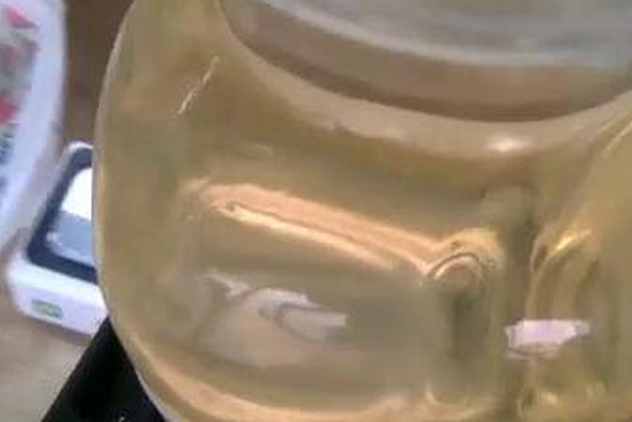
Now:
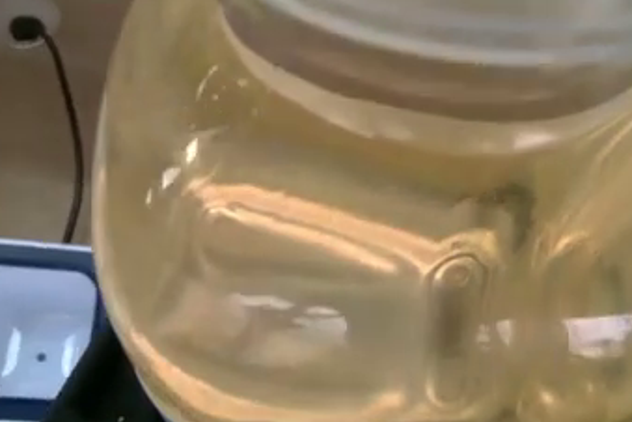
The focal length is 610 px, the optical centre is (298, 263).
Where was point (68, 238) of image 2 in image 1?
hidden
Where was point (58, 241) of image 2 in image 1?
hidden
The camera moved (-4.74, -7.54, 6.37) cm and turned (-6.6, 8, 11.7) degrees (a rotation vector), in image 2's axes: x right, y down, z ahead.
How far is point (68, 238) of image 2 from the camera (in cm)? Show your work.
In image 1: hidden, so can't triangulate
Estimated depth ≈ 43.6 cm
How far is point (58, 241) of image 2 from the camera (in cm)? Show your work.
In image 1: hidden, so can't triangulate
Estimated depth ≈ 42.6 cm
